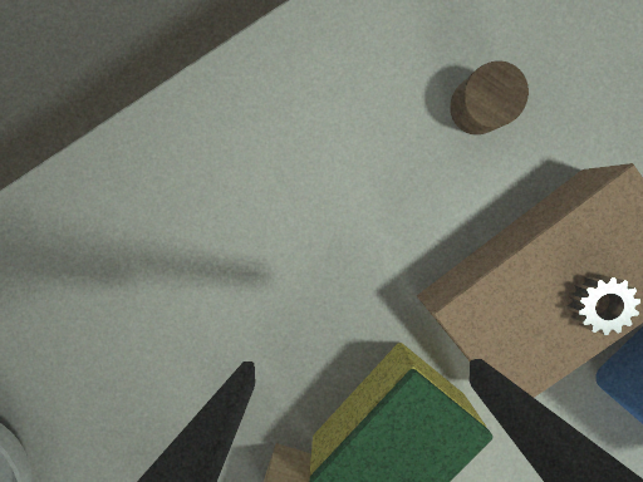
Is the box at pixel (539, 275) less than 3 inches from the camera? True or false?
False.

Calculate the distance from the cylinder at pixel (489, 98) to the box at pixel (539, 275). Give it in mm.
98

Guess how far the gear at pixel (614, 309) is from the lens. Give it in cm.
17

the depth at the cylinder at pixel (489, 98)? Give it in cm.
18

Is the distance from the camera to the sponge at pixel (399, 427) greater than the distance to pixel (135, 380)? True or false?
False.

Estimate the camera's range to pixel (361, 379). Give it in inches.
9

